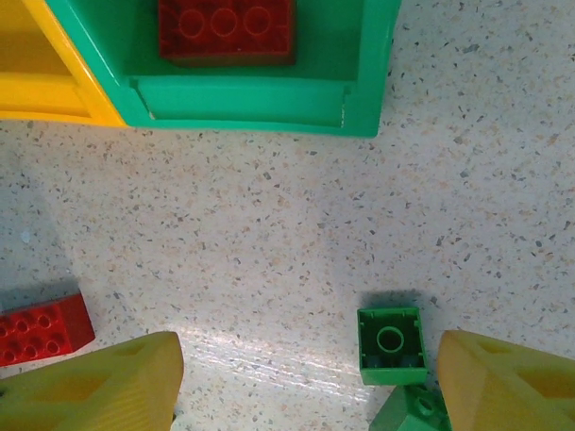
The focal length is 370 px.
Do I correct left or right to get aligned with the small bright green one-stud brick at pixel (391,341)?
Right.

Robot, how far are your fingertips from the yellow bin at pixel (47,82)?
0.171 m.

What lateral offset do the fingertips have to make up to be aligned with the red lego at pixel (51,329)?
0.153 m to the left.

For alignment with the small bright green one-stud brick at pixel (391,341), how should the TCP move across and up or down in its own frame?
0.042 m to the right, 0.068 m down.

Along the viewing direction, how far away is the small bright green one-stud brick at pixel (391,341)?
0.185 m.

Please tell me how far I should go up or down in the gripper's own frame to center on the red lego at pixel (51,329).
0.087 m down.

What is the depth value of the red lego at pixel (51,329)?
0.219 m.

